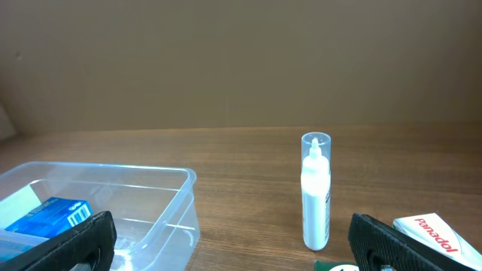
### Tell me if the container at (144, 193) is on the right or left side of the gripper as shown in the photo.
left

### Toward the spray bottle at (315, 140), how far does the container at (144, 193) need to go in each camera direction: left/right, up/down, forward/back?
right by 8.3 inches; up by 3.0 inches; back by 3.8 inches

